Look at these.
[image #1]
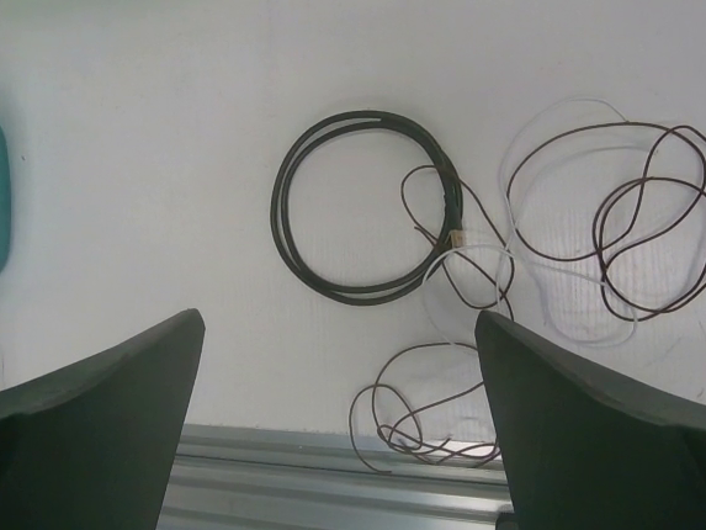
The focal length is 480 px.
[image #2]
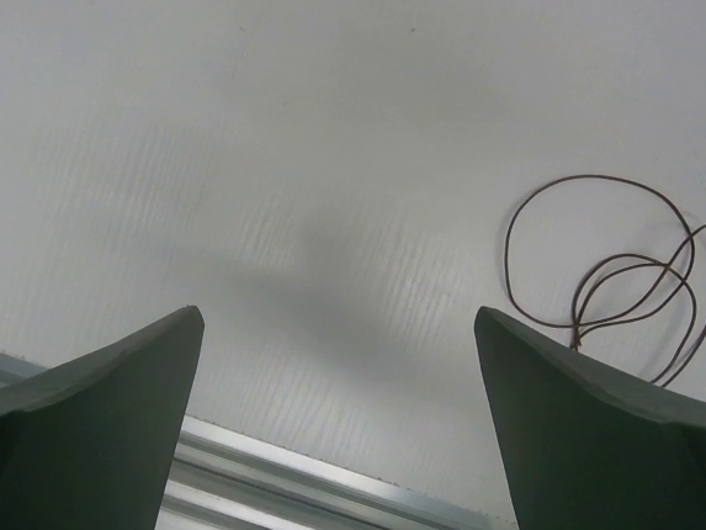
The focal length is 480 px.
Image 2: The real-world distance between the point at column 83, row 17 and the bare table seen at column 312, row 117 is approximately 14.7 centimetres.
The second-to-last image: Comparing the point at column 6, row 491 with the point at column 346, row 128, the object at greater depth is the point at column 346, row 128.
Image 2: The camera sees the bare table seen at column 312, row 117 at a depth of 28.7 centimetres.
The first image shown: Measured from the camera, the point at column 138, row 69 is 45.4 centimetres away.
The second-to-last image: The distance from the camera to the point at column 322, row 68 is 39.5 centimetres.
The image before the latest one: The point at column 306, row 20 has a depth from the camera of 40.1 centimetres.
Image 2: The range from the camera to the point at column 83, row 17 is 27.7 centimetres.
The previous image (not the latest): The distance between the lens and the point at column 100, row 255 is 46.6 centimetres.
